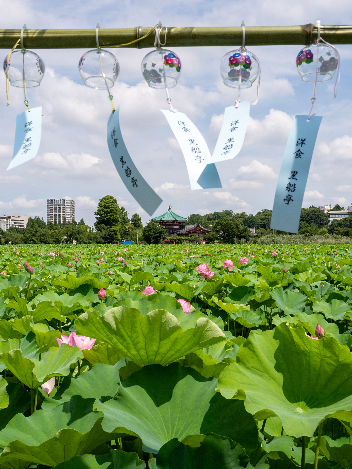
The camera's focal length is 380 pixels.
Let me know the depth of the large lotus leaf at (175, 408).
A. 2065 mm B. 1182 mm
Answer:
B
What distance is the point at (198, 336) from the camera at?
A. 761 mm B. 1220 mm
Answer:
B
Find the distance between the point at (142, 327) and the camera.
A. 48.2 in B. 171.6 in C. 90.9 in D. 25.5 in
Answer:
A
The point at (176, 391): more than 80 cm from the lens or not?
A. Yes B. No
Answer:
A
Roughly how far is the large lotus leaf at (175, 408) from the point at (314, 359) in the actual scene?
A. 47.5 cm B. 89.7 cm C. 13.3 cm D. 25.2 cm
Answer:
A
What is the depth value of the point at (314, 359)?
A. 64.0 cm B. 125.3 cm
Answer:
B
